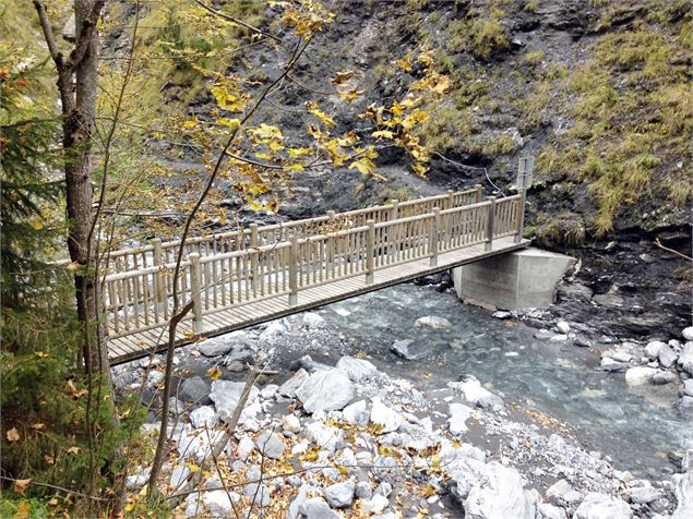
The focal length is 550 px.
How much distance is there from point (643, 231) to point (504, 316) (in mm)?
3239

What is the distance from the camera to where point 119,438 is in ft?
12.2

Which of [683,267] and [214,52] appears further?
[683,267]

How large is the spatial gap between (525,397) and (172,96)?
18794 mm

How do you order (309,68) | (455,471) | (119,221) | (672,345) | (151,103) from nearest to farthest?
1. (455,471)
2. (119,221)
3. (672,345)
4. (151,103)
5. (309,68)

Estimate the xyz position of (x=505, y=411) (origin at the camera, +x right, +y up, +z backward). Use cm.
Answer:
(230, -220, -795)

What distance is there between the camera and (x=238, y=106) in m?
2.71

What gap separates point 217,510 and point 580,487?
406 centimetres

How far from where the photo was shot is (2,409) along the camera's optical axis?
3.50 metres

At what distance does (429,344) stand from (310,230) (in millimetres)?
3140

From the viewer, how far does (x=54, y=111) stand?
17.3 ft

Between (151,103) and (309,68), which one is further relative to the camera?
(309,68)

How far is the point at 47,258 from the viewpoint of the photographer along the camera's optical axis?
4043mm

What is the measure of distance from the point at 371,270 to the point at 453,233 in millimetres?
2384

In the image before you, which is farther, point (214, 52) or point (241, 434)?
point (241, 434)

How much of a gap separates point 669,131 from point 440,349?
6855 mm

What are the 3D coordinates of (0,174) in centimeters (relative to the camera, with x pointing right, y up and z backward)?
(-218, 53, -347)

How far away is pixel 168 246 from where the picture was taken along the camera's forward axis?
8.25 metres

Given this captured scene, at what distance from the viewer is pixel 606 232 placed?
11617mm

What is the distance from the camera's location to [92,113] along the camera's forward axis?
369 centimetres

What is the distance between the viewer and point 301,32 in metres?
2.46

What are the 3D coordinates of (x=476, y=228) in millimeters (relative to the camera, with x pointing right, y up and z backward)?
(2729, 654, -11562)

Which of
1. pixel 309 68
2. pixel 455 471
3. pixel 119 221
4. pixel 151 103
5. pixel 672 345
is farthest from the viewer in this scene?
pixel 309 68
